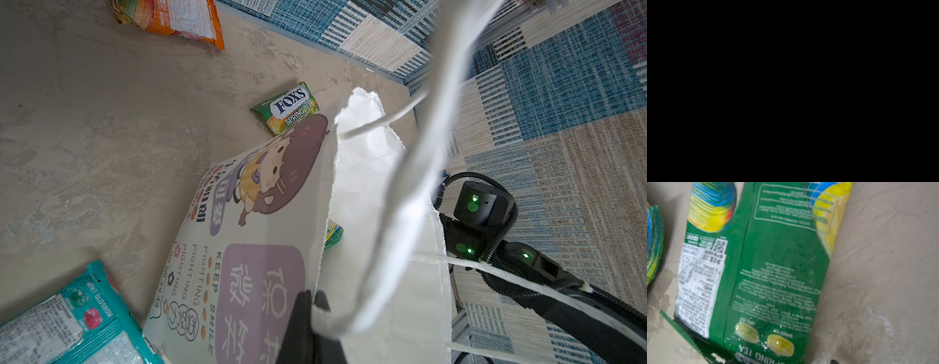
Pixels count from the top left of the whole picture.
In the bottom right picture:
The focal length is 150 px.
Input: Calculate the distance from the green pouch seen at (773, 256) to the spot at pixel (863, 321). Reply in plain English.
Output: As the crow flies, the green pouch seen at (773, 256) to the spot at pixel (863, 321) is 2.8 in.
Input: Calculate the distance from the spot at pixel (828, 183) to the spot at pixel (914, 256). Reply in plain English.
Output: As the crow flies, the spot at pixel (828, 183) to the spot at pixel (914, 256) is 2.5 in.
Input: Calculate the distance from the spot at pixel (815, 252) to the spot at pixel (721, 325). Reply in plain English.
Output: As the crow flies, the spot at pixel (815, 252) to the spot at pixel (721, 325) is 3.2 in.
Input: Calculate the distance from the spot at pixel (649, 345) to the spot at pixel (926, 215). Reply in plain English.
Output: As the crow flies, the spot at pixel (649, 345) to the spot at pixel (926, 215) is 11.1 in.
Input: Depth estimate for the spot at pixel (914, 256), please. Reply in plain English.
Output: The camera depth at the spot at pixel (914, 256) is 3.8 in.
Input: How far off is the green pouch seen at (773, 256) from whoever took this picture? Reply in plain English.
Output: The estimated depth of the green pouch seen at (773, 256) from the camera is 3.8 in.
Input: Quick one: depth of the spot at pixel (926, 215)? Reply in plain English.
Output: Measured from the camera, the spot at pixel (926, 215) is 3.8 in away.
